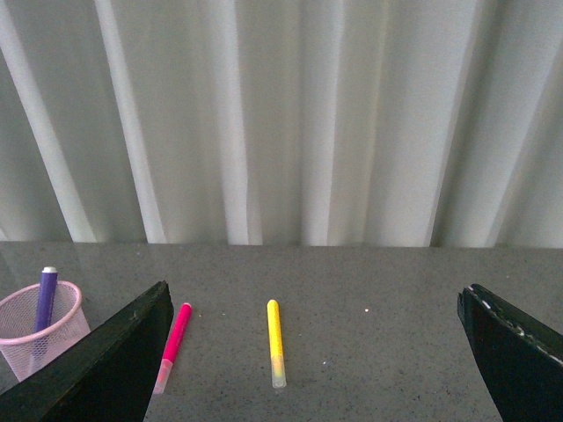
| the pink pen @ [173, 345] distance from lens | 17.1 in |
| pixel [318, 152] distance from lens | 22.4 in |
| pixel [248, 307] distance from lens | 19.9 in |
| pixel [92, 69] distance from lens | 21.1 in |
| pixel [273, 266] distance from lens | 23.2 in |
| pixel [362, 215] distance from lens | 26.0 in |
